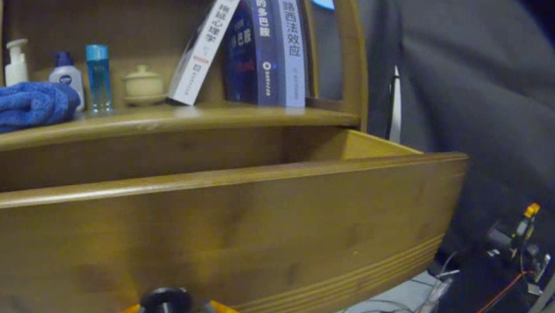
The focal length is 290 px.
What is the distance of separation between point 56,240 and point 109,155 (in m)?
0.283

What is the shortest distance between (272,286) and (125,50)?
57.5cm

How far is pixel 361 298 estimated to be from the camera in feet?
0.650

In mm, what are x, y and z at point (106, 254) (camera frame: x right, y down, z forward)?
(-73, 49, 103)

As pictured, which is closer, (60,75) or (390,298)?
(60,75)

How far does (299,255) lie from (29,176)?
1.216 ft

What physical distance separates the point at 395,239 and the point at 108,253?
0.199 metres

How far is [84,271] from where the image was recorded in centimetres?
10.0

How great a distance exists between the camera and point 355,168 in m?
0.161

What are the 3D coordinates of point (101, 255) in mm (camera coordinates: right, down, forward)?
(-76, 50, 102)

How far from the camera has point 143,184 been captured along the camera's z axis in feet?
0.361

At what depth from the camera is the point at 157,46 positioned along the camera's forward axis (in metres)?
0.538

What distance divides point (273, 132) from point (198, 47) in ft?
0.631

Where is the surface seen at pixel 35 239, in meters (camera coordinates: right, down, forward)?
(-0.100, 0.038, 0.086)

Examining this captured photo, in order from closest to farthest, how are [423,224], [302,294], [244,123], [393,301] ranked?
[302,294]
[423,224]
[244,123]
[393,301]

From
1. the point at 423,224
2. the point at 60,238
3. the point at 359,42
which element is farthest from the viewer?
the point at 359,42

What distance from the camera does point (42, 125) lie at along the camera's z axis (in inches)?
9.45

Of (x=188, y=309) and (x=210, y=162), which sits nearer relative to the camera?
(x=188, y=309)

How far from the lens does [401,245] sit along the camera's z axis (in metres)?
0.215

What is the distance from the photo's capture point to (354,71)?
14.09 inches

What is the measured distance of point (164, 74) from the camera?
55.8 centimetres

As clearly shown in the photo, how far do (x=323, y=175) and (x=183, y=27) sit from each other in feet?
1.857
